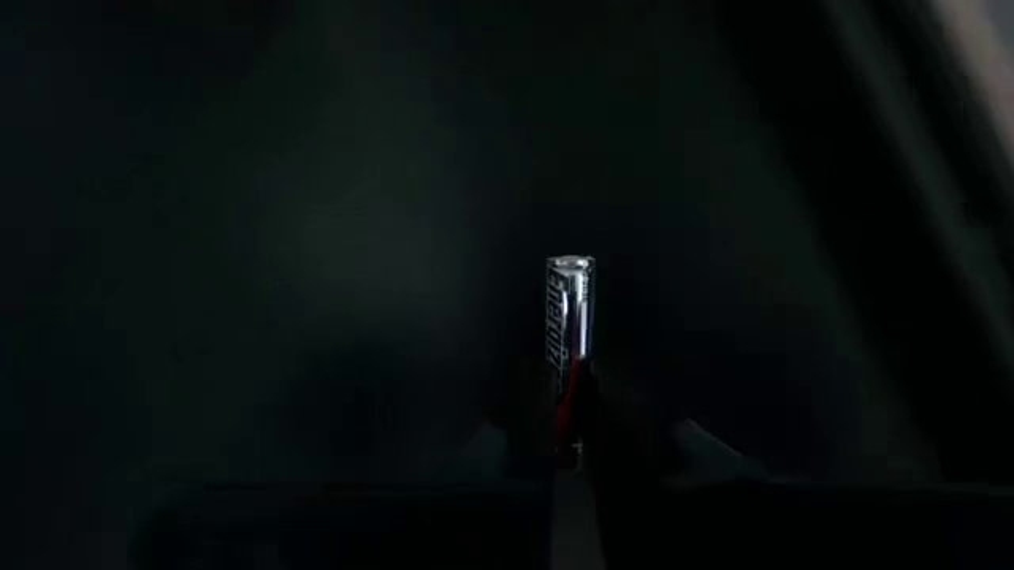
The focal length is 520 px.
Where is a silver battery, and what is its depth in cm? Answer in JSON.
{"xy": [567, 268], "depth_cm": 10.1}
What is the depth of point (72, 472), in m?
0.118
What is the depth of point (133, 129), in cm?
11.5
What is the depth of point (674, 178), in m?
0.110
